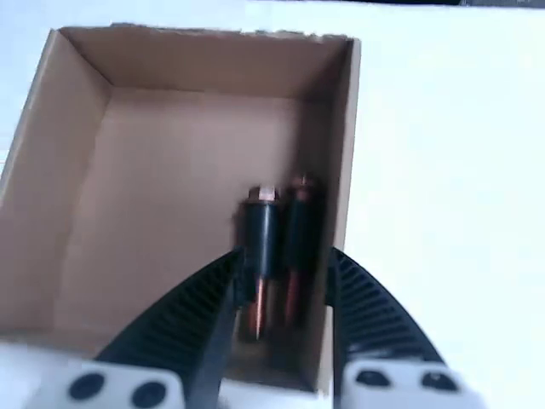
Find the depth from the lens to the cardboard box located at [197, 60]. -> approximately 205 mm
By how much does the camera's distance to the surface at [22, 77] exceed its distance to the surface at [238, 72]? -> approximately 44 mm
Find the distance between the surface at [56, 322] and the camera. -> approximately 206 mm
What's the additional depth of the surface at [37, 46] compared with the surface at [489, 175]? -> approximately 61 mm
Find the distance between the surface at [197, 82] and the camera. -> approximately 222 mm
